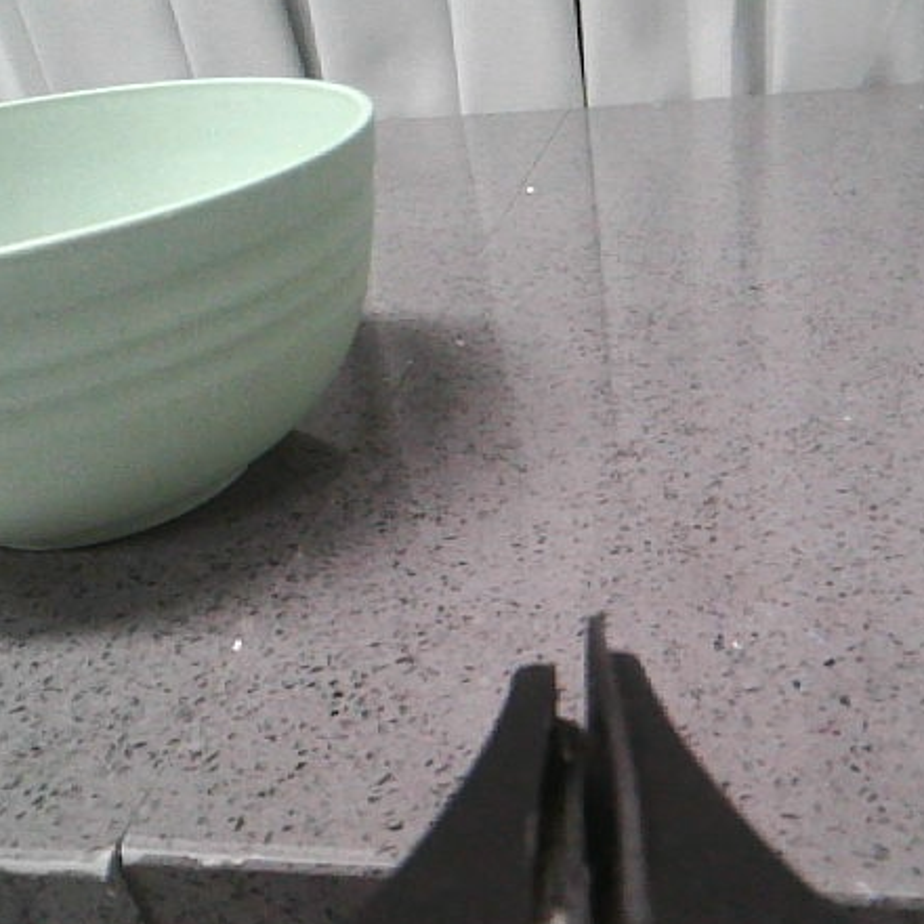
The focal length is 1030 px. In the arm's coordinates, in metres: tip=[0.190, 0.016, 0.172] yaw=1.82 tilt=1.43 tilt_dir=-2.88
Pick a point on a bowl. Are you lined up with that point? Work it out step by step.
Bowl: pixel (131, 261)
Where the gripper would land if it went straight down: below the picture
Offset right in the picture ≈ -0.088 m
Offset up in the picture ≈ 0.116 m
Picture right, in the arm's axes = (cos(yaw), sin(yaw)) = (cos(1.82), sin(1.82)) = (-0.247, 0.969)
Picture up, in the arm's axes = (-sin(yaw), cos(yaw)) = (-0.969, -0.247)
Move = offset right × picture right + offset up × picture up = -0.088 × (-0.247, 0.969) + 0.116 × (-0.969, -0.247) = (-0.091, -0.114) m
New position = tip + move = (0.190, 0.016) + (-0.091, -0.114) = (0.099, -0.098) m
Length of the move = √((-0.091)² + (-0.114)²) = 0.146 m
Lined up (within 0.02 m)? 0.146 ≥ 0.02, so no
